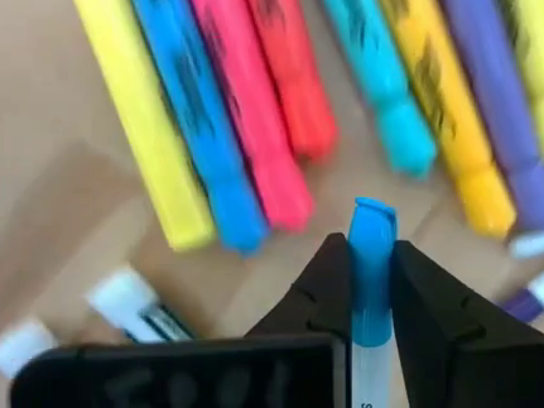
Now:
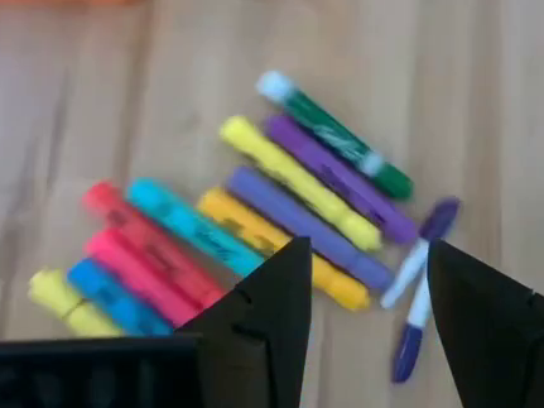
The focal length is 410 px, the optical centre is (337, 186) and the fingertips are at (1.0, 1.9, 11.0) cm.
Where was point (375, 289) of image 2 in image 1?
[524, 221]
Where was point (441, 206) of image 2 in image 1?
out of view
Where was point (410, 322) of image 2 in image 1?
[535, 292]
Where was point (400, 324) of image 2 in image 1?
[511, 288]
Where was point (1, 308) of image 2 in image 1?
out of view
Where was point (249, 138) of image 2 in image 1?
out of view
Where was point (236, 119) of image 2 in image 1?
out of view
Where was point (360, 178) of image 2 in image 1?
out of view
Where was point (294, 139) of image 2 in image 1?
out of view
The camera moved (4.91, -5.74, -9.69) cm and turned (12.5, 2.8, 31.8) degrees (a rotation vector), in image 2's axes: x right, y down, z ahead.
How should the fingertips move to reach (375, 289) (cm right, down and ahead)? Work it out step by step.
Match in image 1: (524, 221)
Lens distortion: small
Without the rotation = (524, 221) rotated by (-12.5, -2.8, -31.8) degrees = (518, 208)
Shift in x = 518 − 375 = 143 px
Pixels from centre = 518 − 337 = 181 px
Depth = (focal length × move right − pixels from centre × move ahead) ÷ shift = (410 × 4.91 − 181 × (-9.69)) ÷ 143 = (2013.1 − (-1753.89)) ÷ 143 = 3766.99 ÷ 143 = 26.3 cm
Right of the camera = (x − centre x) × depth ÷ focal length = (375 − 337) × 26.3 ÷ 410 = 2.4 cm
Down from the camera = (y − centre y) × depth ÷ focal length = (289 − 186) × 26.3 ÷ 410 = 6.6 cm
From the fingertips = (right, down, depth) − fingertips = (2.4, 6.6, 26.3) − (1.0, 1.9, 11.0) = (1.4, 4.7, 15.3) cm
Between the fingers? no
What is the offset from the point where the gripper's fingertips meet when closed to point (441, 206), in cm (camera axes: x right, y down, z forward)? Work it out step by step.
Match in image 1: out of view, so can't triangulate
Estimated depth ≈ 28.3 cm
Right of the camera = (x − centre x) × depth ÷ focal length = (441 − 337) × 28.3 ÷ 410 = 7.2 cm
Down from the camera = (y − centre y) × depth ÷ focal length = (206 − 186) × 28.3 ÷ 410 = 1.4 cm
From the fingertips = (right, down, depth) − fingertips = (7.2, 1.4, 28.3) − (1.0, 1.9, 11.0) = (6.2, -0.5, 17.3) cm
Between the fingers? no
